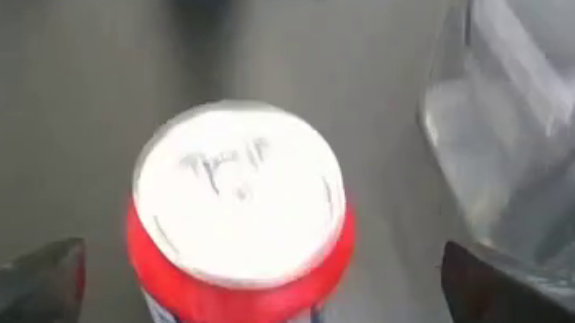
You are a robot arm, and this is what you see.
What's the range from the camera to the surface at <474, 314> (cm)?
9.9 centimetres
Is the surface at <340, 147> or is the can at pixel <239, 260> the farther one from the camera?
the surface at <340, 147>
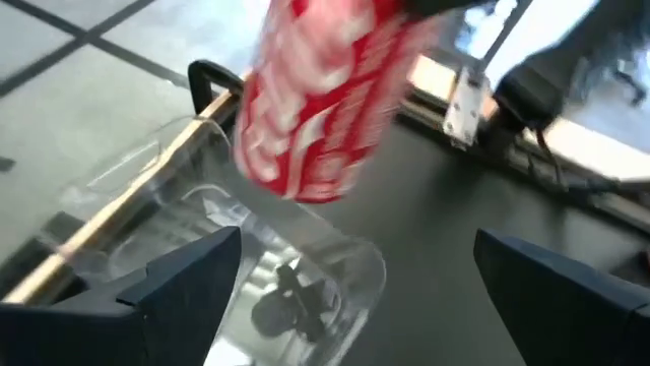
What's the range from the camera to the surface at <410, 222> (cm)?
43.8 centimetres
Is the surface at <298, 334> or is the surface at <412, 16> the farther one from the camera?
the surface at <298, 334>
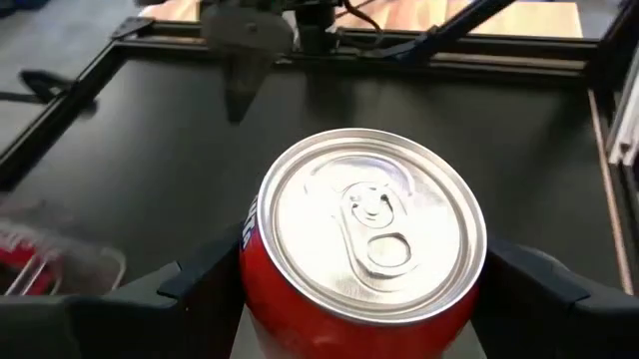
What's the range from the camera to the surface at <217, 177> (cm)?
40.7 centimetres
